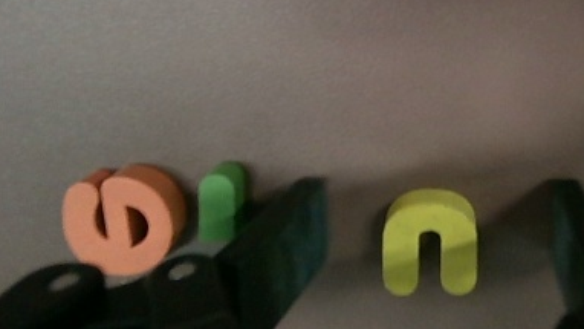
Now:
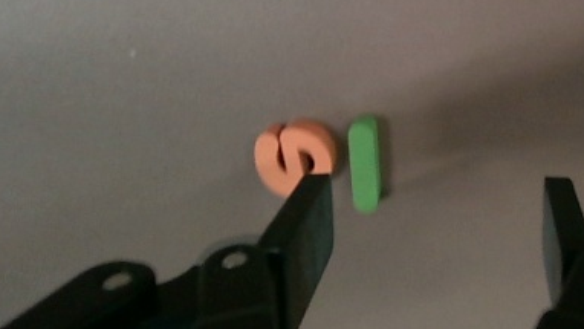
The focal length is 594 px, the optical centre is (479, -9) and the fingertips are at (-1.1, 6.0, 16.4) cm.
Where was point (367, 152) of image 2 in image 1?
[224, 213]
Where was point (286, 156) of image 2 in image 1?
[108, 216]
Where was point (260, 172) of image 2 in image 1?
[68, 235]
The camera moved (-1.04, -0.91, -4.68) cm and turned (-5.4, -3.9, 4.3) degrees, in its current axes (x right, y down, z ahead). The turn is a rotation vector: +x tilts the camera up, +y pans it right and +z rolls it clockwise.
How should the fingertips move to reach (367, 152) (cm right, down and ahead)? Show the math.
Same point in image 1: (224, 213)
Lens distortion: small
Without the rotation = (224, 213) rotated by (5.4, 3.9, -4.3) degrees = (292, 162)
Disparity in x = 292 - 367 = -75 px
Pixels from centre = 292 - 479 = -187 px
Depth = (focal length * move right - pixels from centre * move ahead) / disparity = (594 * (-1.04) - (-187) * (-4.68)) / (-75) = (-617.76 - 875.16) / (-75) = -1492.92 / (-75) = 19.9 cm
Right of the camera = (x - centre x) * depth / focal length = (367 - 479) * 19.9 / 594 = -3.8 cm
Down from the camera = (y - centre y) * depth / focal length = (152 - (-9)) * 19.9 / 594 = 5.4 cm
From the fingertips = (right, down, depth) - fingertips = (-3.8, 5.4, 19.9) - (-1.1, 6.0, 16.4) = (-2.7, -0.6, 3.5) cm
Between the fingers? no
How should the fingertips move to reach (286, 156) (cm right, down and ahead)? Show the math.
Same point in image 1: (108, 216)
Lens distortion: small
Without the rotation = (108, 216) rotated by (5.4, 3.9, -4.3) degrees = (187, 171)
Disparity in x = 187 - 286 = -99 px
Pixels from centre = 187 - 479 = -292 px
Depth = (focal length * move right - pixels from centre * move ahead) / disparity = (594 * (-1.04) - (-292) * (-4.68)) / (-99) = (-617.76 - 1366.56) / (-99) = -1984.32 / (-99) = 20.0 cm
Right of the camera = (x - centre x) * depth / focal length = (286 - 479) * 20.0 / 594 = -6.5 cm
Down from the camera = (y - centre y) * depth / focal length = (156 - (-9)) * 20.0 / 594 = 5.6 cm
From the fingertips = (right, down, depth) - fingertips = (-6.5, 5.6, 20.0) - (-1.1, 6.0, 16.4) = (-5.4, -0.4, 3.6) cm
Between the fingers? no
